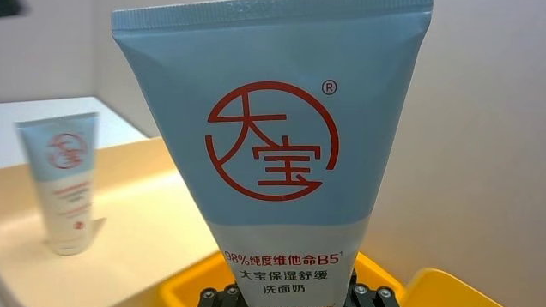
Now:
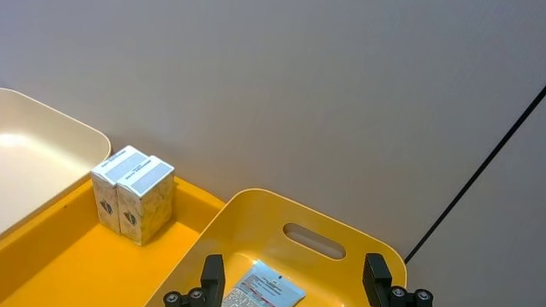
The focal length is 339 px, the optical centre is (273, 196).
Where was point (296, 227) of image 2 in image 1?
out of view
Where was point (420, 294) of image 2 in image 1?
on the gripper
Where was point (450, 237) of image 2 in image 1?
out of view
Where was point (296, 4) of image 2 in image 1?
out of view
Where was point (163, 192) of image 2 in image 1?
hidden
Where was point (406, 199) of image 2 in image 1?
out of view
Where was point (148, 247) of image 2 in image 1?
hidden
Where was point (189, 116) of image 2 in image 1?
[387, 191]
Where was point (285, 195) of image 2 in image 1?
[469, 283]
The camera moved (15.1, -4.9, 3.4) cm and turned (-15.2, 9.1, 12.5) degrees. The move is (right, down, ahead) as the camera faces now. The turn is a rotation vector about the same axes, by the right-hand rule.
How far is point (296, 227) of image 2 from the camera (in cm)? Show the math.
Match in image 1: out of view, so can't triangulate
Depth ≈ 40.9 cm
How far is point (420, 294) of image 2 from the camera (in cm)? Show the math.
Match in image 1: it moves with the camera, so can't triangulate
Depth ≈ 14.7 cm
